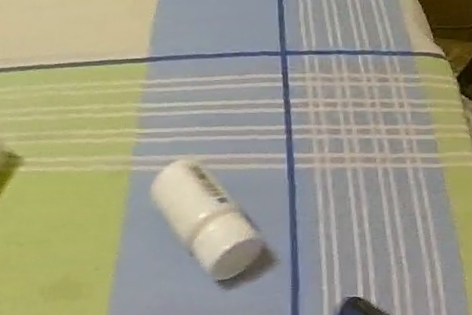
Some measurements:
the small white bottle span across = 25 millimeters
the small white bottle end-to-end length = 52 millimeters
